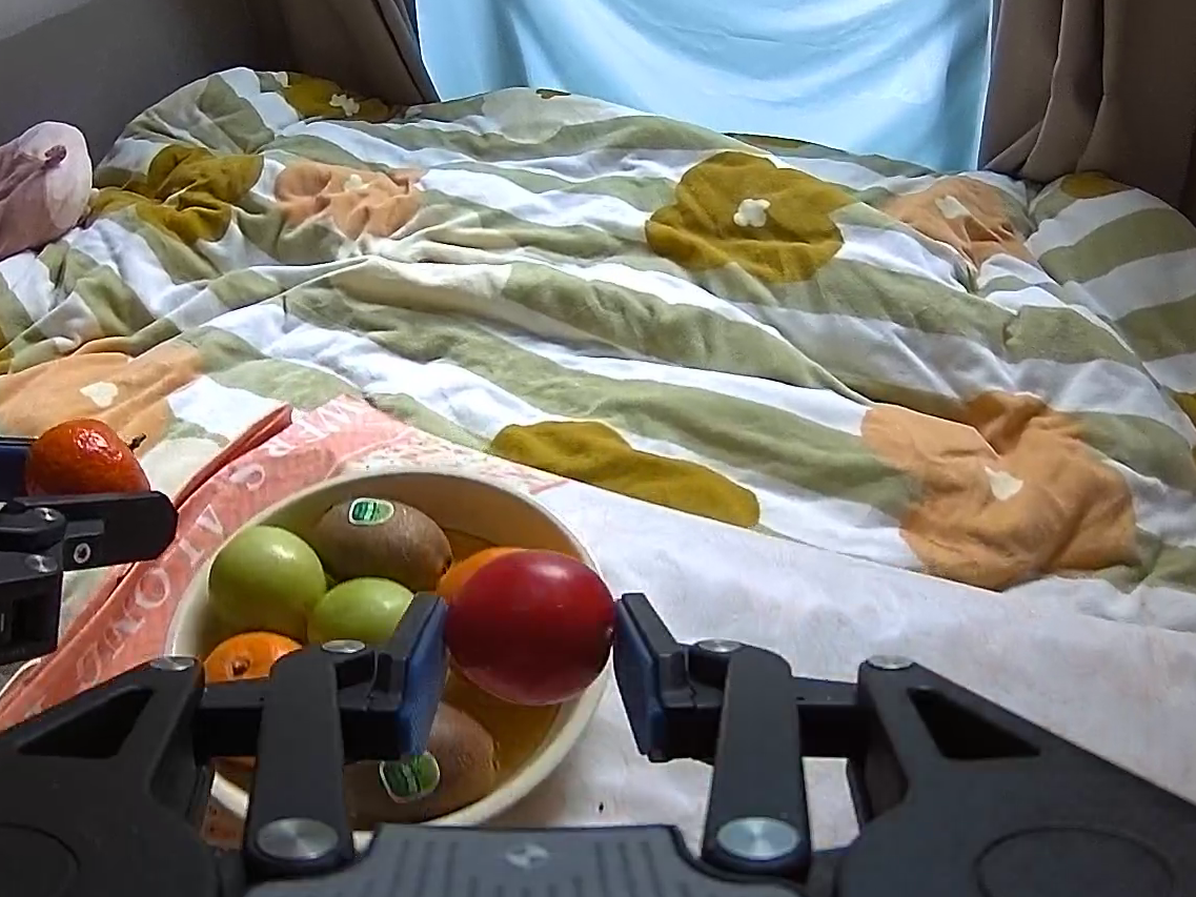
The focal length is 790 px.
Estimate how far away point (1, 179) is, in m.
0.930
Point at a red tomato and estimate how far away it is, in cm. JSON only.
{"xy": [532, 622], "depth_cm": 13.0}
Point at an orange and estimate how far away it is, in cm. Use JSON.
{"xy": [77, 455], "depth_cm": 18.1}
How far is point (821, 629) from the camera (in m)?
0.338
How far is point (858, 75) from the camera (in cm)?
125.4
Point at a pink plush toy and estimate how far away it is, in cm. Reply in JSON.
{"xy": [24, 194], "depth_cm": 91.9}
